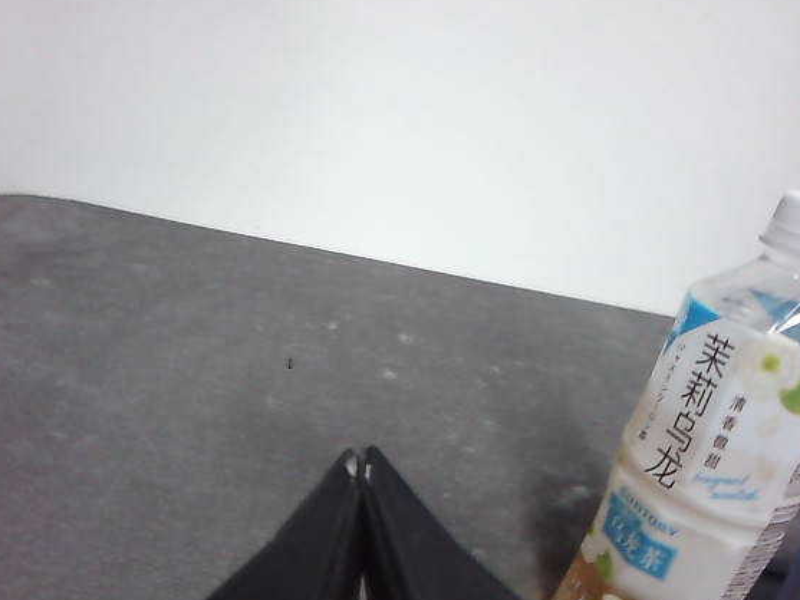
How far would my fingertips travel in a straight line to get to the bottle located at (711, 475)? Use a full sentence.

From the fingertips, the distance to the bottle located at (711, 475) comes to 163 mm.

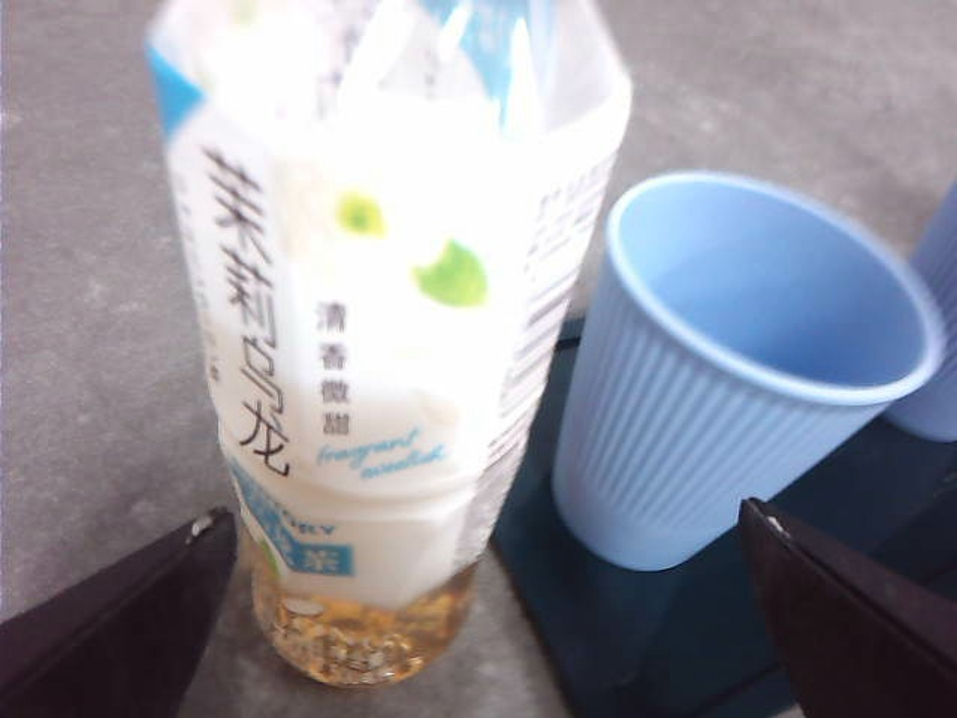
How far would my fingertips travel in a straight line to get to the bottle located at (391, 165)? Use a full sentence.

From the fingertips, the distance to the bottle located at (391, 165) comes to 72 mm.

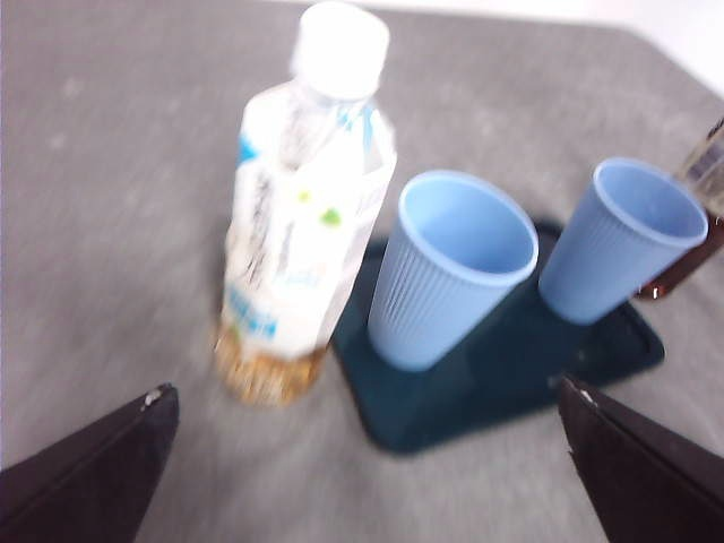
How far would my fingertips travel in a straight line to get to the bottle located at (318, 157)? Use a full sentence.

From the fingertips, the distance to the bottle located at (318, 157) comes to 96 mm.

